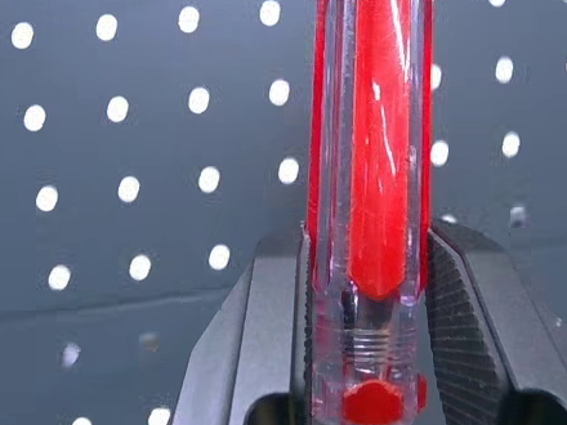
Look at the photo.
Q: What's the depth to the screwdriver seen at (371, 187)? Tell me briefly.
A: Its depth is about 8.5 cm.
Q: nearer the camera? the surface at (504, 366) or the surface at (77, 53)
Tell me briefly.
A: The surface at (504, 366) sits closer.
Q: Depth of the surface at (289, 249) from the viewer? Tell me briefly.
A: Maybe 8.7 cm.
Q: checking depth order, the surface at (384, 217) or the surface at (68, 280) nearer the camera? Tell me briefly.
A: The surface at (384, 217) is closer.
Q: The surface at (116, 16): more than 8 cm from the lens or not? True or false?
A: True
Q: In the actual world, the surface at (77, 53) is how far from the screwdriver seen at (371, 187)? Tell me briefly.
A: Around 10.3 cm, point to point.
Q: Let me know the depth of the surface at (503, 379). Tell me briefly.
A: About 5.9 cm.
